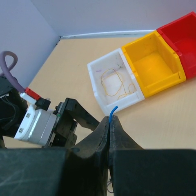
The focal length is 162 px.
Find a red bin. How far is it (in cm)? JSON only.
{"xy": [193, 43], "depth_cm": 50.5}
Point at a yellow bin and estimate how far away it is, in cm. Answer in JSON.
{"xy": [152, 66], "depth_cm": 51.7}
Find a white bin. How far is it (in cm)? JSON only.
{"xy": [96, 73], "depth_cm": 53.5}
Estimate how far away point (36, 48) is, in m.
0.77
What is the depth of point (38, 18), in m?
0.76
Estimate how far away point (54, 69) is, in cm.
70.4
